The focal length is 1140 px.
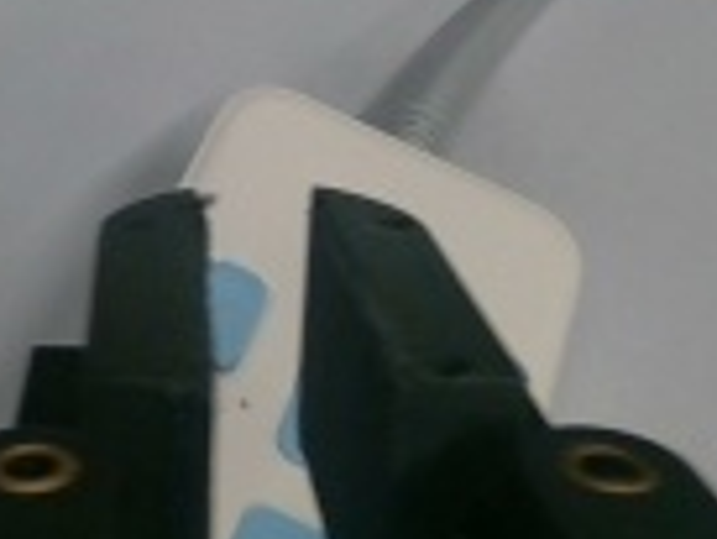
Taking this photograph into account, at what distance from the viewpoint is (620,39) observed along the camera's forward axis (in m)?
0.285

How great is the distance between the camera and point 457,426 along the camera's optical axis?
0.080m

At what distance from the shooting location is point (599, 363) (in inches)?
9.40

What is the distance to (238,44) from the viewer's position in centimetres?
24.7

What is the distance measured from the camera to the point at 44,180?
0.710 feet

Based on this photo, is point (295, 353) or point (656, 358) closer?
point (295, 353)

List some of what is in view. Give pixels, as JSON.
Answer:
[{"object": "strip", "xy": [468, 238]}]

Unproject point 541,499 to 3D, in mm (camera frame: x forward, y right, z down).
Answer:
(73, 11, 14)

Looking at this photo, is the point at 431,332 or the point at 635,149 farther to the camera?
the point at 635,149

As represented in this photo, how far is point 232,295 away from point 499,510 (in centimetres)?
11.1

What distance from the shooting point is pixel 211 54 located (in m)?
0.244

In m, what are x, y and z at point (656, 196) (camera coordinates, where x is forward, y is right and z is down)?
(0.264, 0.064, -0.016)

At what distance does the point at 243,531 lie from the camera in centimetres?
16.7

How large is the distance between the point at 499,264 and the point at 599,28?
0.339ft

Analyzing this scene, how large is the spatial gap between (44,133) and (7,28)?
27mm

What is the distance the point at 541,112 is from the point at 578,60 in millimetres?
21

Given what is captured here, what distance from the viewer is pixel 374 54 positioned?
258 mm

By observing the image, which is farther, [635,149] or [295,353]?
[635,149]
